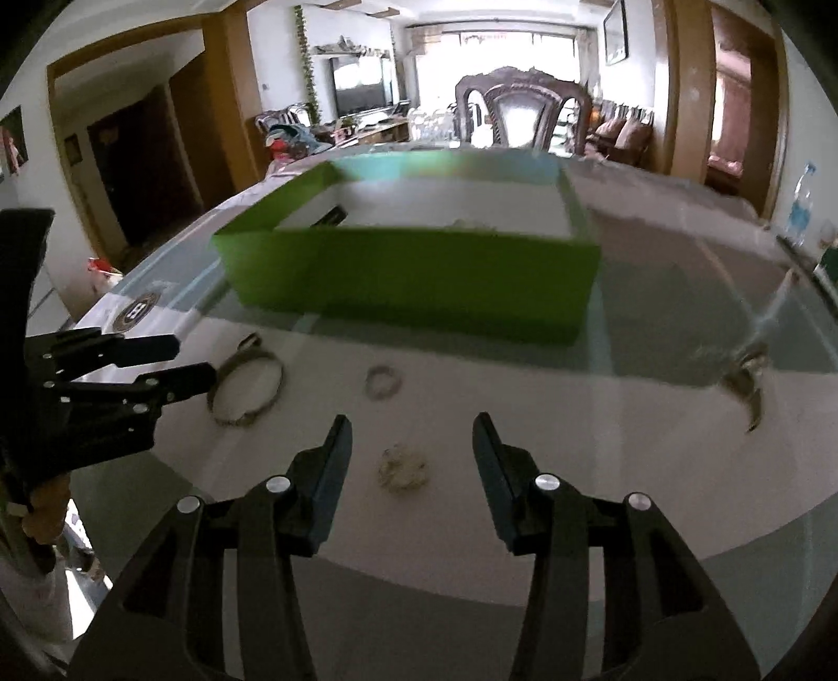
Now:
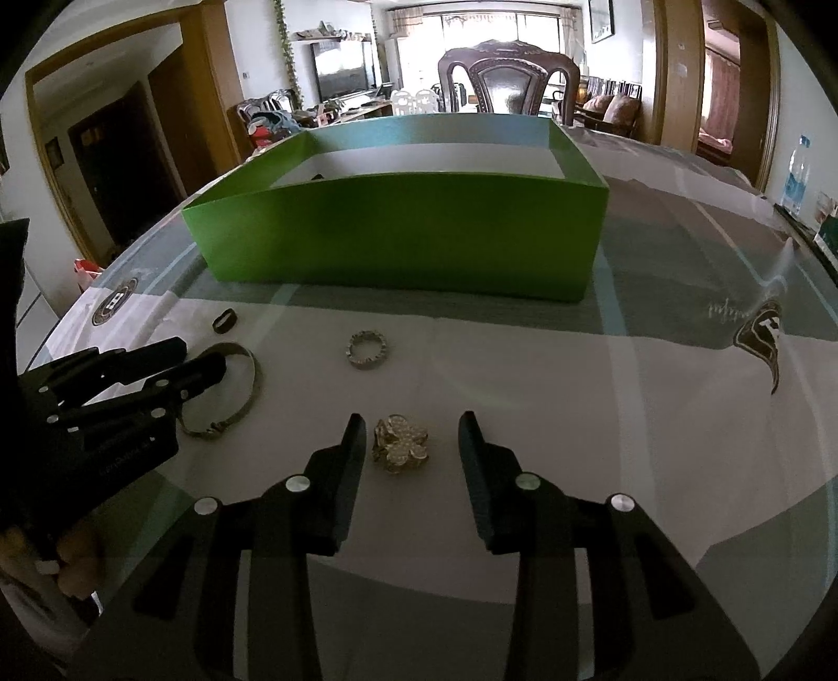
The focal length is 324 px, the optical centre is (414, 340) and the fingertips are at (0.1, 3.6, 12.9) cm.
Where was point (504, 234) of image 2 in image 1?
[506, 285]
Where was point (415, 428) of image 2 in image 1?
[420, 452]
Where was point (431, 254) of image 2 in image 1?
[441, 299]
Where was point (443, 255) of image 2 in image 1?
[452, 300]
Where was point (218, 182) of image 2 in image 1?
[239, 203]
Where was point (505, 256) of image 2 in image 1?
[506, 303]
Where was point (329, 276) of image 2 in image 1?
[347, 309]
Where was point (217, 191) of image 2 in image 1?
[241, 220]
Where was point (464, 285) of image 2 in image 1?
[469, 327]
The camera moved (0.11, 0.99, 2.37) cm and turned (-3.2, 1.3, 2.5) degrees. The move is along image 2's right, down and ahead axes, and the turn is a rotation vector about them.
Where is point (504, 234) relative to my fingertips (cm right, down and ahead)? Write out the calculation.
In image 1: (506, 285)
Lens distortion: too large to triangulate
Depth by eye: about 15.2 cm
Right of the camera: about 4.5 cm
Down from the camera: about -5.3 cm
Offset = (right, down, depth) - fingertips = (4.5, -5.3, 15.2) - (0.1, 3.6, 12.9) = (4.4, -8.9, 2.3) cm
If I closed now, would that point be between the fingertips? no
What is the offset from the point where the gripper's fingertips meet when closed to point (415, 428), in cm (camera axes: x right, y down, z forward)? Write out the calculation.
In image 1: (420, 452)
Lens distortion: small
Corrected for the turn = (420, 452) rotated by (3.2, -1.3, -2.5) degrees = (417, 432)
Parallax in y = 432 - 428 = 4 px, too small to triangulate
Depth by eye: about 13.0 cm
Right of the camera = (x - centre x) * depth / focal length = (415 - 414) * 13.0 / 324 = 0.0 cm
Down from the camera = (y - centre y) * depth / focal length = (428 - 340) * 13.0 / 324 = 3.5 cm
Offset = (right, down, depth) - fingertips = (0.0, 3.5, 13.0) - (0.1, 3.6, 12.9) = (-0.1, -0.1, 0.1) cm
If I closed now, would that point be between the fingertips? yes
